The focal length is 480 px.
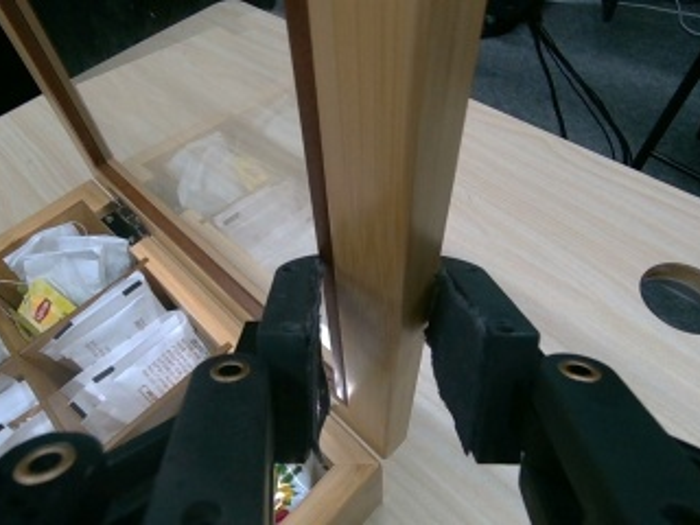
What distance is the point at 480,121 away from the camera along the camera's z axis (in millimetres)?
396

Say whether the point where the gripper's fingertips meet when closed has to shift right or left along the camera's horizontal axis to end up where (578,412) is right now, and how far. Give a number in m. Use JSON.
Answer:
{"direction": "right", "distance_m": 0.025}

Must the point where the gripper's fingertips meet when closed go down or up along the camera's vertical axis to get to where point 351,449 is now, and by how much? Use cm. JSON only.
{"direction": "down", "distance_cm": 6.1}

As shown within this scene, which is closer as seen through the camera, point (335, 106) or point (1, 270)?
point (335, 106)

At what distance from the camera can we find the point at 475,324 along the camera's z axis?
0.256 feet

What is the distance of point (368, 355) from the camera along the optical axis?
11.7 centimetres

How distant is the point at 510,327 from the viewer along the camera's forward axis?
76 millimetres

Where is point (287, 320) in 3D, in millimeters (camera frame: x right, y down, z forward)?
(-10, 9, 75)

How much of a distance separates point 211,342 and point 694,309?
280mm

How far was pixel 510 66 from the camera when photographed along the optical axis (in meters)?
1.506

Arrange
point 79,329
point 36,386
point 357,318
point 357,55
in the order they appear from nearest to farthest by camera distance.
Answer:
point 357,55 < point 357,318 < point 36,386 < point 79,329

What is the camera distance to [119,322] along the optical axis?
22.7cm

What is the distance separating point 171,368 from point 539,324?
206mm

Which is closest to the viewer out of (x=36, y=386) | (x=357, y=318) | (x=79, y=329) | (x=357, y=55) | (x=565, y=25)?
(x=357, y=55)

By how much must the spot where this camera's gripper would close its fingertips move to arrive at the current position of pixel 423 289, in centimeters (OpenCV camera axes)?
(0.9, -0.3, -1.9)

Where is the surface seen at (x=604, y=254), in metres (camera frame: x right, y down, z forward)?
(0.164, -0.005, 0.311)

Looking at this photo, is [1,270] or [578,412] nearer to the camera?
[578,412]

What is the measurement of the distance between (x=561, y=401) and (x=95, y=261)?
0.782 feet

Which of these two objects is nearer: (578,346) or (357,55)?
(357,55)

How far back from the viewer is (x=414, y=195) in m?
0.072

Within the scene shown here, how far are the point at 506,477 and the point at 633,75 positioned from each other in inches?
61.79

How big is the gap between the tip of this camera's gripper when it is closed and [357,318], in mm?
9

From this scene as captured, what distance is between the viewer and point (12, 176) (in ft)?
1.289

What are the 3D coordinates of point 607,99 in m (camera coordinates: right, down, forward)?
(0.736, -0.467, 1.381)

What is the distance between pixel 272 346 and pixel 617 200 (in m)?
0.337

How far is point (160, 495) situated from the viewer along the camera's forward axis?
4.5 centimetres

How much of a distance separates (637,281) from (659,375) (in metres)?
0.062
